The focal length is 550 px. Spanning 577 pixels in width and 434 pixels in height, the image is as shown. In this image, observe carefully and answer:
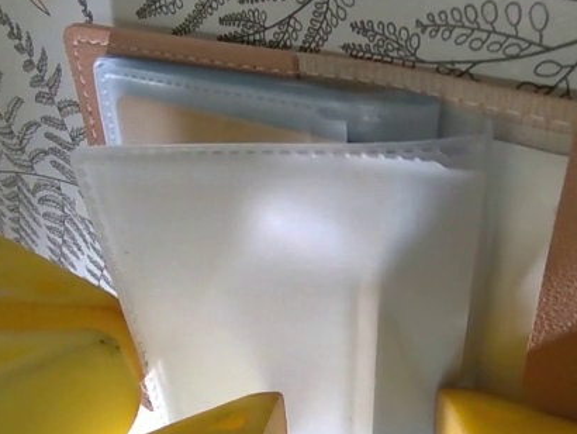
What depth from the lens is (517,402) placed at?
0.081 meters

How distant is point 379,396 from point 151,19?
8.2 cm

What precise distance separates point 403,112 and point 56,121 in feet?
0.339

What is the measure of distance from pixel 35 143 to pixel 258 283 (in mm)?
99

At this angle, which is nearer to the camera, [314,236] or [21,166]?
[314,236]

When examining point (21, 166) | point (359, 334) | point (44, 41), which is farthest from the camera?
point (21, 166)

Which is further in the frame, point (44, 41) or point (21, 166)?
point (21, 166)

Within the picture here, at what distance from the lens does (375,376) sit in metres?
0.089

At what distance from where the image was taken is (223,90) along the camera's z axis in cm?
9.2

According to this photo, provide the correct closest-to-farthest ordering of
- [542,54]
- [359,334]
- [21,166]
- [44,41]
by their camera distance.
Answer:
[542,54] → [359,334] → [44,41] → [21,166]

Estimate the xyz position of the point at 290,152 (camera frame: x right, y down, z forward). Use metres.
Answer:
(0.000, -0.009, 0.077)

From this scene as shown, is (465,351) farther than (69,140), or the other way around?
(69,140)

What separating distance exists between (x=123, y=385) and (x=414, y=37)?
7.9 centimetres

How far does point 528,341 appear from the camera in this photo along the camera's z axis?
0.076 metres

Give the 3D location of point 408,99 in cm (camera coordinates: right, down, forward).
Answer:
(1.7, -1.7, 7.7)

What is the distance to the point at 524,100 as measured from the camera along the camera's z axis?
6.8 centimetres

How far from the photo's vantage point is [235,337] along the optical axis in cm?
9.7

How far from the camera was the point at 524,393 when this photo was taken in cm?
8.0

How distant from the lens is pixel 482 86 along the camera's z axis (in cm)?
7.1

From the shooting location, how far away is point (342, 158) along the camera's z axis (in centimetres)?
7.4

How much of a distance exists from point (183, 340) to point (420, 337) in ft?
0.146

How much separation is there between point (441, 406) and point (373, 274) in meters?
0.025

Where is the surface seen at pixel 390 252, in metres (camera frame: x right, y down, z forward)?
(0.015, 0.005, 0.078)
